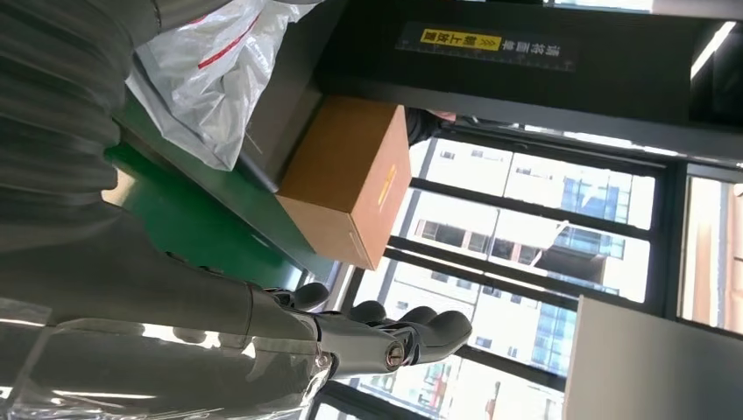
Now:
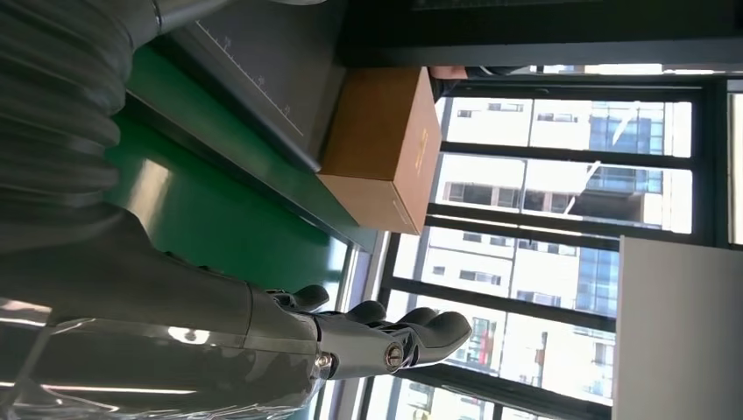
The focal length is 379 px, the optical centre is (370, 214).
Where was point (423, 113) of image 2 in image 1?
[394, 150]
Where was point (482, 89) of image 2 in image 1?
[466, 135]
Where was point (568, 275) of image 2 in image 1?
[527, 327]
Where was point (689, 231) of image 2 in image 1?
[642, 300]
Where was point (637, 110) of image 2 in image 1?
[607, 178]
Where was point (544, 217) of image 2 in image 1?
[509, 267]
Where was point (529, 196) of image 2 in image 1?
[498, 245]
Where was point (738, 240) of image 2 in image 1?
[685, 314]
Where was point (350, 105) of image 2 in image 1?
[320, 130]
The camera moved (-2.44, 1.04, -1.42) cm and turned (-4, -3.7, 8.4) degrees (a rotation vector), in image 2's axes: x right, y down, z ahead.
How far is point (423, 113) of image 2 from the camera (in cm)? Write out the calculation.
In image 1: (394, 150)
Lens distortion: small
Corrected for the turn = (394, 150) rotated by (4, 3.7, -8.4) degrees = (407, 117)
Disparity in x = 407 - 423 = -16 px
Pixels from centre = 407 - 370 = 37 px
Depth = (focal length * move right - pixels from centre * move ahead) / disparity = (379 * (-2.44) - 37 * (-1.42)) / (-16) = (-924.76 - (-52.54)) / (-16) = -872.22 / (-16) = 54.5 cm
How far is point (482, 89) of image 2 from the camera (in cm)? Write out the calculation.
In image 1: (466, 135)
Lens distortion: small
Corrected for the turn = (466, 135) rotated by (4, 3.7, -8.4) degrees = (479, 90)
Disparity in x = 479 - 482 = -3 px, too small to triangulate
Depth by eye: about 311.9 cm
